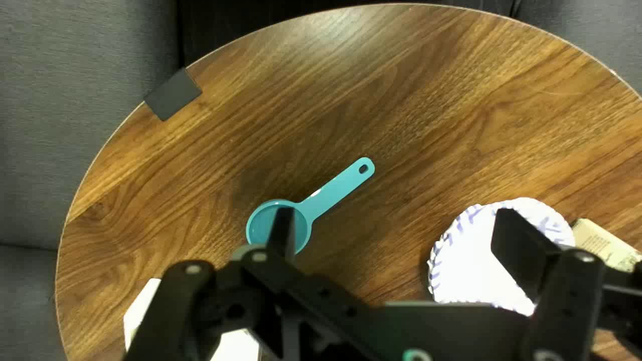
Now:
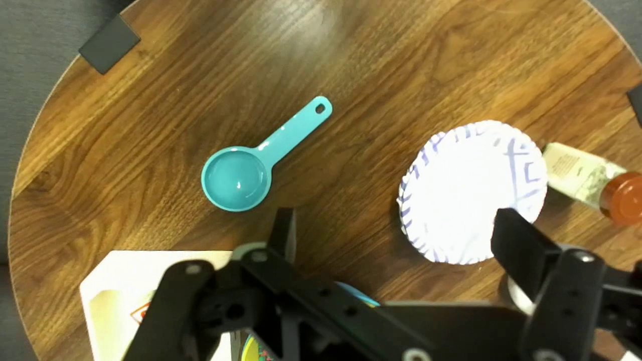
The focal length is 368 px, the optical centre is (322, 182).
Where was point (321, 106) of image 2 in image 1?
[364, 167]
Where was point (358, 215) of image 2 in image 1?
[387, 267]
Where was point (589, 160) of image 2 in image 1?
[620, 247]
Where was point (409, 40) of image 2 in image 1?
[455, 112]
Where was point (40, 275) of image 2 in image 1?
[82, 293]
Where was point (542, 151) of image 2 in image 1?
[572, 227]
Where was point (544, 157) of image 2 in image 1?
[574, 233]
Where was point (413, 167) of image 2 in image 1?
[447, 235]
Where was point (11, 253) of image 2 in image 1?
[58, 272]
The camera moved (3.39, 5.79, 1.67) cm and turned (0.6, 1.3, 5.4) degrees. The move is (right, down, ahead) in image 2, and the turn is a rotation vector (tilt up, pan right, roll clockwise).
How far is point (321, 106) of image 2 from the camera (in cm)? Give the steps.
Match in image 1: (364, 167)
Lens distortion: small
Without the rotation = (364, 167) rotated by (-0.6, -1.3, -5.4) degrees = (354, 167)
Disparity in y = 167 - 106 = 61 px
Pixels from centre = 167 - 182 = -15 px
Depth = (focal length · move down - pixels from centre · move ahead) / disparity = (368 · 5.79 - (-15) · 1.67) / 61 = (2130.72 - (-25.05)) / 61 = 2155.77 / 61 = 35.3 cm
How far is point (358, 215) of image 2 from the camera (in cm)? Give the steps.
Match in image 1: (387, 267)
Lens distortion: small
Without the rotation = (387, 267) rotated by (-0.6, -1.3, -5.4) degrees = (386, 265)
Disparity in y = 265 - 215 = 50 px
Pixels from centre = 265 - 182 = 83 px
Depth = (focal length · move down - pixels from centre · move ahead) / disparity = (368 · 5.79 - 83 · 1.67) / 50 = (2130.72 - 138.61) / 50 = 1992.11 / 50 = 39.8 cm
